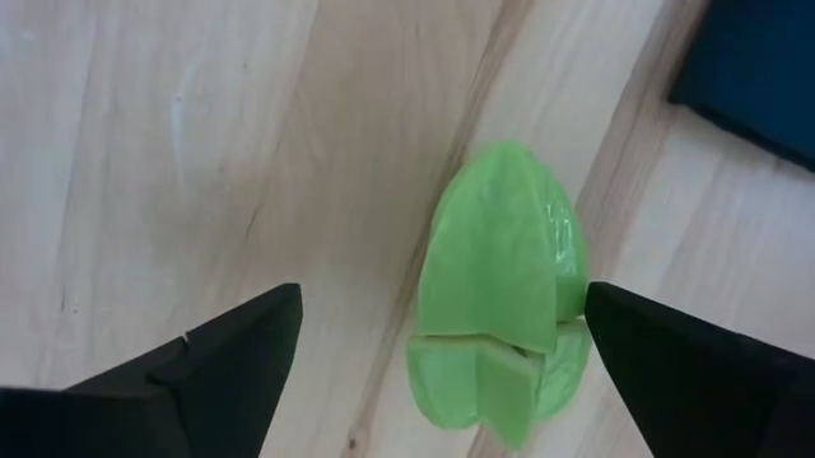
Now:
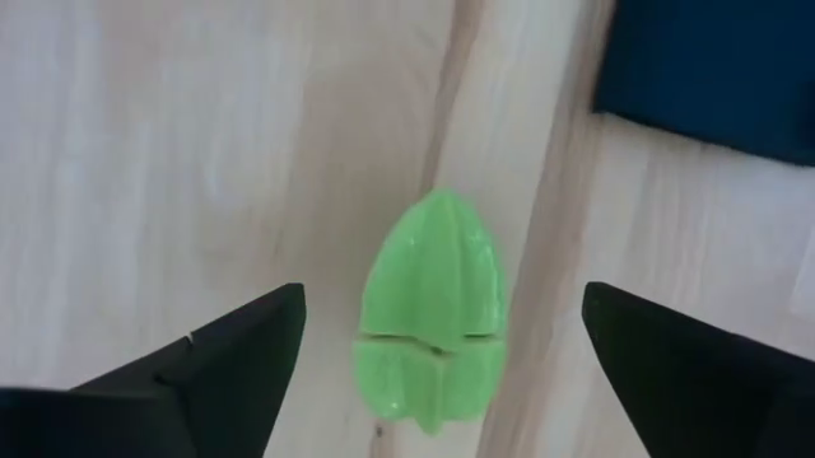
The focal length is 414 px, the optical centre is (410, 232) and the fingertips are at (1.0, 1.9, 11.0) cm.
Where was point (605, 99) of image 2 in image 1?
[685, 89]
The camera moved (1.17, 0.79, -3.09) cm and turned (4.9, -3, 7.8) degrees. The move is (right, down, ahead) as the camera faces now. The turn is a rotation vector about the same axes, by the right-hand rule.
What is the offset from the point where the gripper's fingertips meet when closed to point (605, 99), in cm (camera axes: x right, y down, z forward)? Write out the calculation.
Same point in image 1: (685, 89)
Lens distortion: small
Corrected for the turn = (685, 89) rotated by (-4.9, 3, -7.8) degrees = (688, 86)
Disparity in x = 688 - 605 = 83 px
Pixels from centre = 688 - 410 = 278 px
Depth = (focal length * move right - pixels from centre * move ahead) / disparity = (414 * 1.17 - 278 * (-3.09)) / 83 = (484.38 - (-859.02)) / 83 = 1343.4 / 83 = 16.2 cm
Right of the camera = (x - centre x) * depth / focal length = (605 - 410) * 16.2 / 414 = 7.6 cm
Down from the camera = (y - centre y) * depth / focal length = (99 - 232) * 16.2 / 414 = -5.2 cm
Offset = (right, down, depth) - fingertips = (7.6, -5.2, 16.2) - (1.0, 1.9, 11.0) = (6.6, -7.1, 5.2) cm
Between the fingers? no
